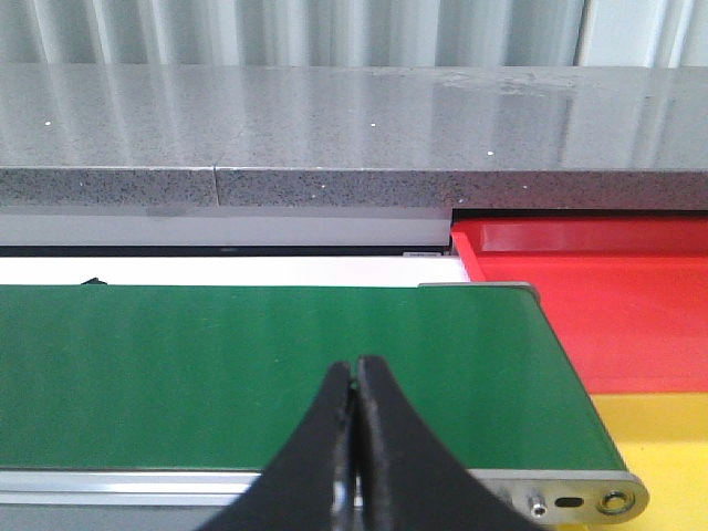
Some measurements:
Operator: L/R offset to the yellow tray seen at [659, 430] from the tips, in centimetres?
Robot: Right by 18.2 centimetres
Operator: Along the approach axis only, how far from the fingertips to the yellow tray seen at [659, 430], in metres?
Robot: Around 0.176 metres
